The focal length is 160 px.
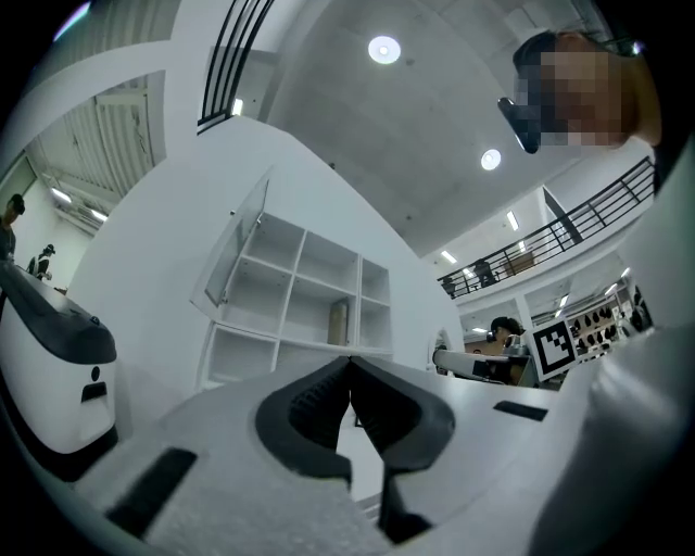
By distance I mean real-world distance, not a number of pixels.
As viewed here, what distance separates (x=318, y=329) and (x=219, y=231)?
0.904 metres

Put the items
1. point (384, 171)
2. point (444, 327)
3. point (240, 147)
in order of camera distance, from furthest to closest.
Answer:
1. point (384, 171)
2. point (444, 327)
3. point (240, 147)

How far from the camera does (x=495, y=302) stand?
3190 millimetres

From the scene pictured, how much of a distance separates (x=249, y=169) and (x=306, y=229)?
962mm

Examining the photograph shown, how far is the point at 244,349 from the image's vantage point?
2.391 feet

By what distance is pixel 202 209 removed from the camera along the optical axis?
85.0 centimetres

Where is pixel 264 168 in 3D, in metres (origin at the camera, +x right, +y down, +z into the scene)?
(-0.793, -1.034, 1.292)

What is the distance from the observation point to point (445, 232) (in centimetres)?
528.1

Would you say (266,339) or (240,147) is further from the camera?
(240,147)

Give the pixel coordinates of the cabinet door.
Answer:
(232,252)

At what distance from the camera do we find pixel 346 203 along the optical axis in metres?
1.780

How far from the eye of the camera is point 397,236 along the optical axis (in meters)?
2.157

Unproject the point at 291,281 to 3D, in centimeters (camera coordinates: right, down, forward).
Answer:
(-27.7, 2.1, 78.1)

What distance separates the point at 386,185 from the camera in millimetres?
4767

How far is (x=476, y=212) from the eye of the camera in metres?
4.540

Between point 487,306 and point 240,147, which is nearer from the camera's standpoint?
point 240,147

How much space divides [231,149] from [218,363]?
183.5 centimetres

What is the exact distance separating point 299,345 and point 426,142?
5336 mm
